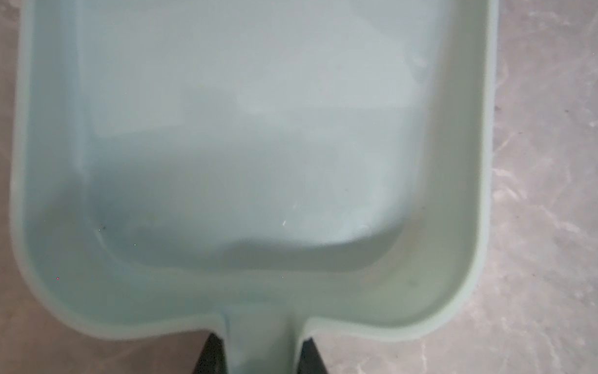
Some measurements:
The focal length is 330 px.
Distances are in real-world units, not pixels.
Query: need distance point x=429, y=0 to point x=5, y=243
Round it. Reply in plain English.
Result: It comes to 6 inches.
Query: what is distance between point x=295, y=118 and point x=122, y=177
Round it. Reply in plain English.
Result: Close to 2 inches.
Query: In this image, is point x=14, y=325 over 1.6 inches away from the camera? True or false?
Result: true
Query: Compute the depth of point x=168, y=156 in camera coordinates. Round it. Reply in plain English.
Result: I'd estimate 4 inches.
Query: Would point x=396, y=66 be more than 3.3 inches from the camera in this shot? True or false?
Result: true
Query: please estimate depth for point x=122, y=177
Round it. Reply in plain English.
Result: 4 inches, roughly.
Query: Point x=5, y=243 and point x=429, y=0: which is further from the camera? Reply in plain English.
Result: Point x=429, y=0.
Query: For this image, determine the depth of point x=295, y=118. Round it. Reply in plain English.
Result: That's 4 inches.
